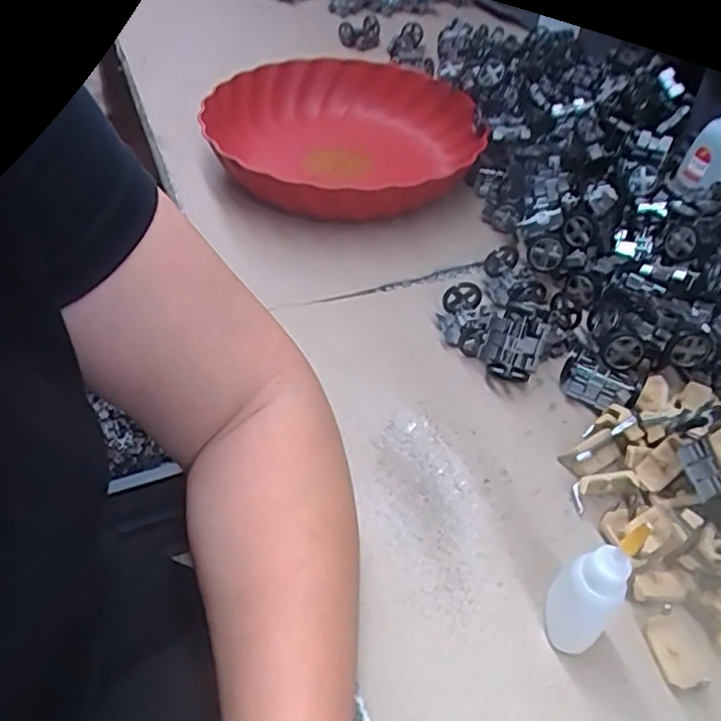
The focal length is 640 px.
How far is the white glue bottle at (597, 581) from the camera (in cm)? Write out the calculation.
Edges: (643, 523), (560, 652)
Real size: about 6.7 cm
Size in the image = sqrt((643 - 560)^2 + (652 - 523)^2) = 153 px
Distance = focal length * real size / size in the image = 640 * 6.7 / 153 = 28.0 cm
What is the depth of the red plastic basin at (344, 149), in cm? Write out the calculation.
Edges: (203, 135), (488, 135)
Real size: about 28.4 cm
Size in the image = 488 - 203 = 285 px
Distance = focal length * real size / size in the image = 640 * 28.4 / 285 = 63.8 cm
